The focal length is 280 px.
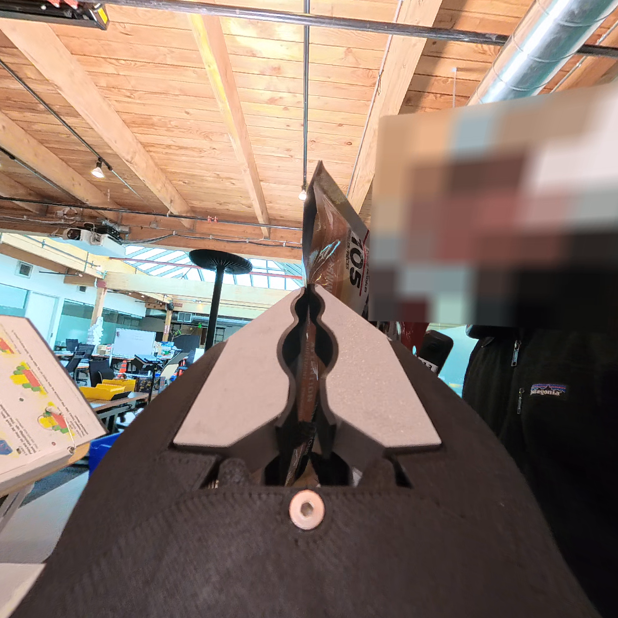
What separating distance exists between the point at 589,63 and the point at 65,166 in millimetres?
5246

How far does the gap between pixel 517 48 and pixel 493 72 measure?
0.472 feet

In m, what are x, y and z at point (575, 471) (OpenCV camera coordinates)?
(0.243, 0.149, 0.249)

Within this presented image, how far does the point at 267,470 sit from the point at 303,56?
106.66 inches

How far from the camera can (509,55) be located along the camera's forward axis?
1.26 metres

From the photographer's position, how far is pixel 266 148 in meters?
3.02

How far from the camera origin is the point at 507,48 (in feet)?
4.11

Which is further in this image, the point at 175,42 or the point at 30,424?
the point at 175,42

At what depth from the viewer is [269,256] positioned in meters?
4.69

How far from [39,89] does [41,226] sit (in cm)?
301.0

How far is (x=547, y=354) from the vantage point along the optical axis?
29.6 centimetres

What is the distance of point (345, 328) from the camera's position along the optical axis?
0.10 metres

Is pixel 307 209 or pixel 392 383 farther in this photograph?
pixel 307 209

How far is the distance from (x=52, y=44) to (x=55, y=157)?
1897 millimetres

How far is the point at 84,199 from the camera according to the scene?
3.92 meters

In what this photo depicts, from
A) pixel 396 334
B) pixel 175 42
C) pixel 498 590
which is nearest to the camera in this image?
pixel 498 590

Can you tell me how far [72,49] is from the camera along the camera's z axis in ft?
7.12

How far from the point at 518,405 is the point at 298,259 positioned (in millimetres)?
4486

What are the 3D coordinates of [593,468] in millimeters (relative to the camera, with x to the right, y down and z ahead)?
(249, 140, 239)

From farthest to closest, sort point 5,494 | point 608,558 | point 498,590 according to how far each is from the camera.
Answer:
point 5,494
point 608,558
point 498,590

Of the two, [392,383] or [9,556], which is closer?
[392,383]

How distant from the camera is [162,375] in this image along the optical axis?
332.0 cm

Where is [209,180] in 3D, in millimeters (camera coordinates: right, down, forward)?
(-1302, -1675, 3683)
